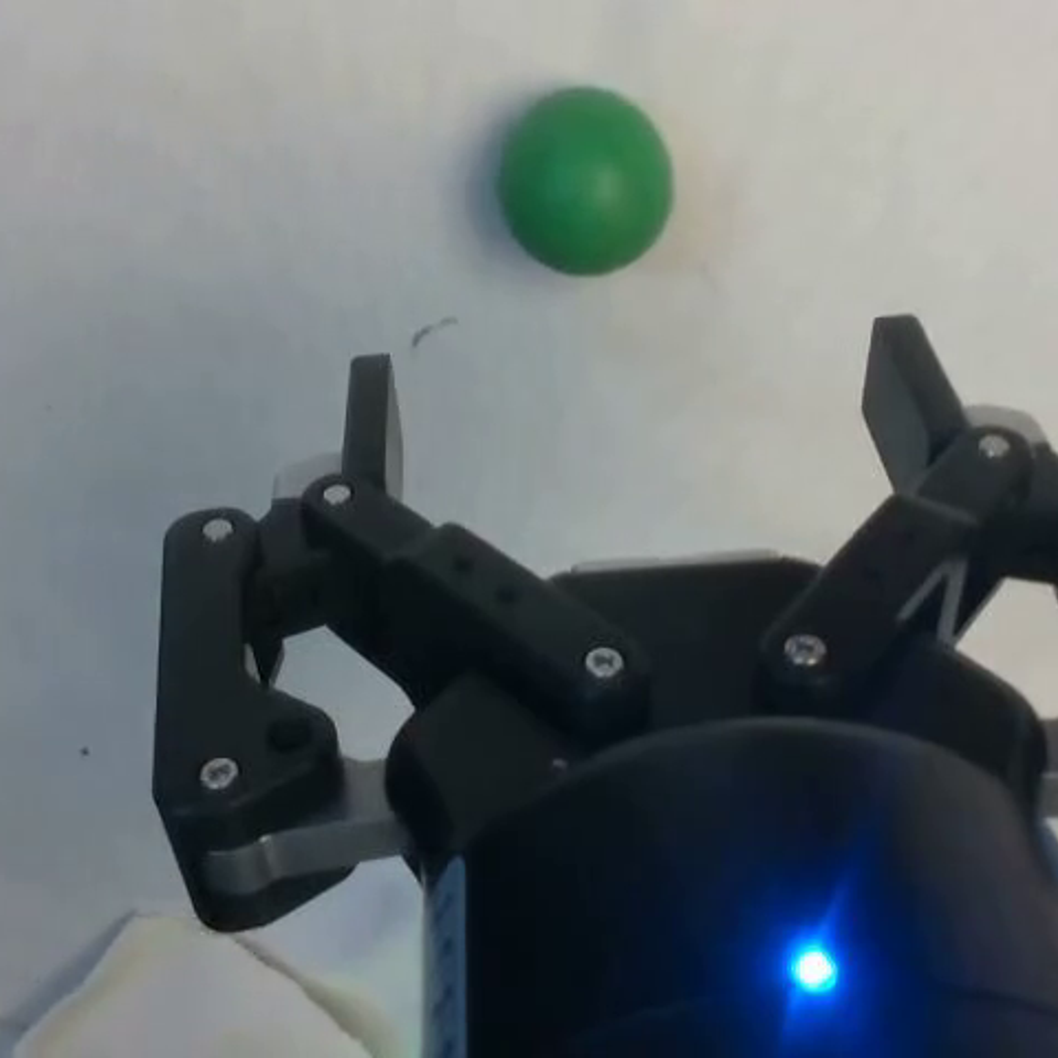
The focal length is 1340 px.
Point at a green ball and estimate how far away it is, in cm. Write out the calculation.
Position in the image: (587, 179)
Edge pixels: (584, 87), (584, 274)
Size in pixels = 274 - 87 = 187 px
Physical size ≈ 4.4 cm
Depth = focal length * physical size / size in pixels = 1340 * 4.4 / 187 = 31.5 cm
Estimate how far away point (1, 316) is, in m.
0.388
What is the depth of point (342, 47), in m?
0.339
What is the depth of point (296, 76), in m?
0.343
